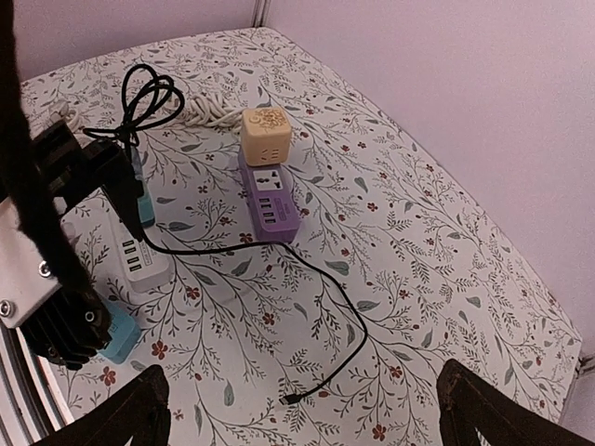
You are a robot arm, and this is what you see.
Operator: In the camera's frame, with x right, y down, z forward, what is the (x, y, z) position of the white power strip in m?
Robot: (-0.156, 0.049, 0.299)
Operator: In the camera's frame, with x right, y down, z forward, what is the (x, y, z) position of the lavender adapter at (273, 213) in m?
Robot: (-0.030, -0.010, 0.380)
